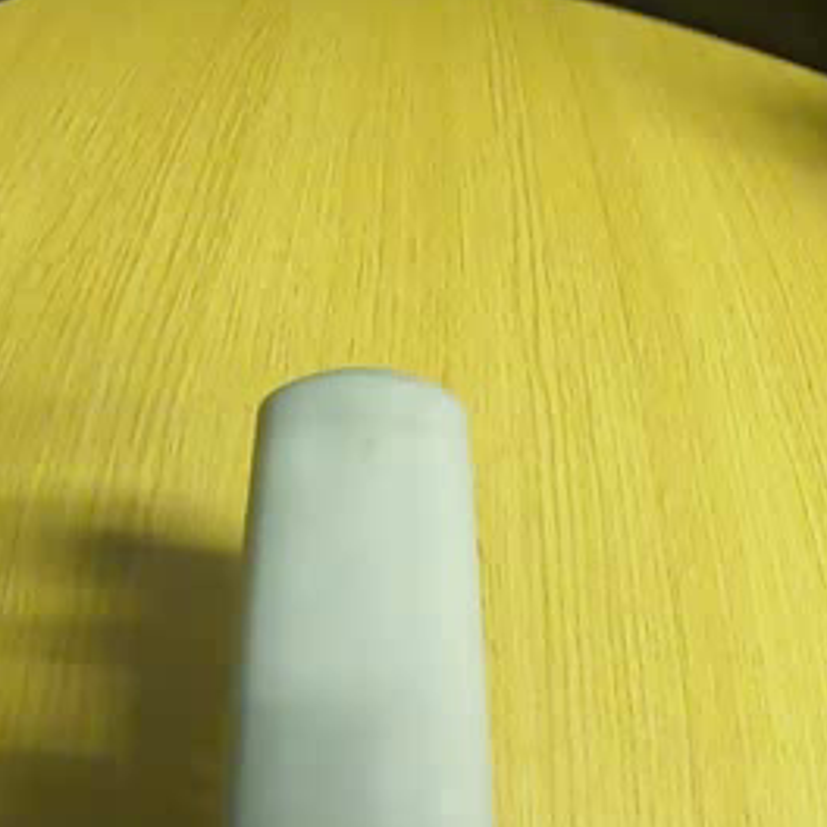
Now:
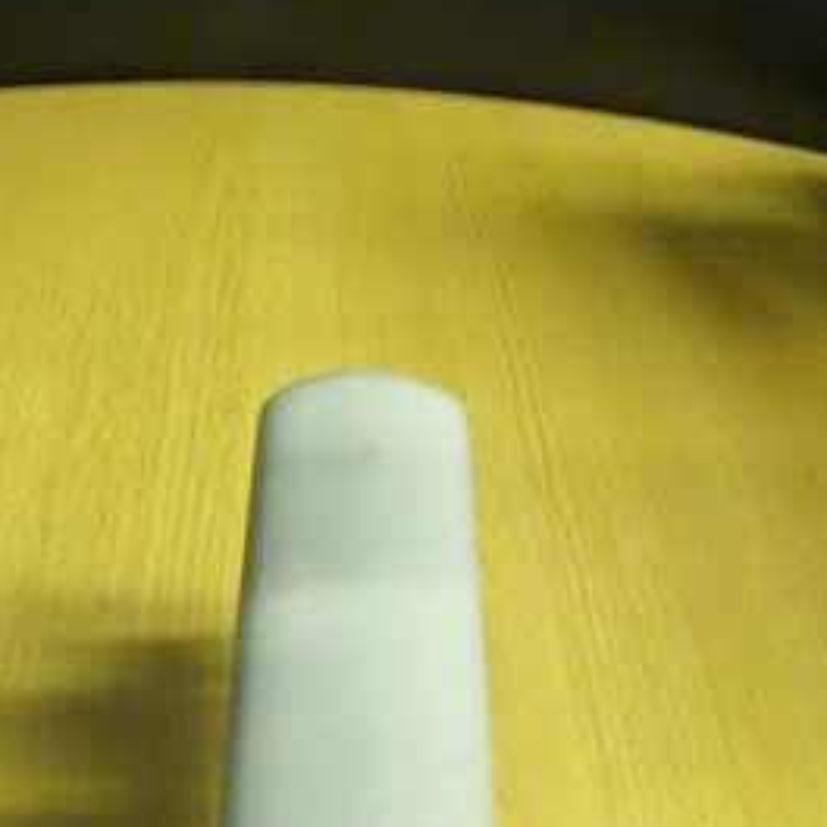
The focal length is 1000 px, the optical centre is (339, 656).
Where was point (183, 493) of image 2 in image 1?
[154, 303]
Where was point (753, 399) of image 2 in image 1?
[766, 313]
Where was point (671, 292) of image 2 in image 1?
[701, 203]
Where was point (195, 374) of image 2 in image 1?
[190, 208]
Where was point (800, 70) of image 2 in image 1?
out of view
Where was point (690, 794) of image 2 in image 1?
[633, 693]
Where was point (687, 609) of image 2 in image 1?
[661, 505]
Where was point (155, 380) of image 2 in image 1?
[146, 209]
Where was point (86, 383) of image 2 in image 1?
[75, 205]
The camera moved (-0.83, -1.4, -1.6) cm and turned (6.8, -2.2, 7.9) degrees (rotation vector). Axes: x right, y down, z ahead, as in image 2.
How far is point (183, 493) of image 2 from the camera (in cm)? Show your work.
In image 1: (154, 303)
Lens distortion: too large to triangulate
Depth ~ 32.3 cm
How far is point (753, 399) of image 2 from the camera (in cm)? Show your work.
In image 1: (766, 313)
Lens distortion: too large to triangulate
Depth ~ 38.0 cm
